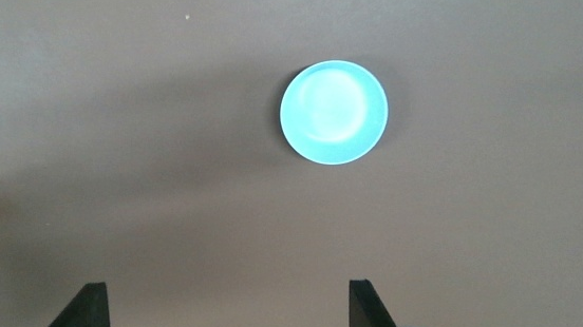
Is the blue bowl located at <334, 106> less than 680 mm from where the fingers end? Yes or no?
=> Yes.
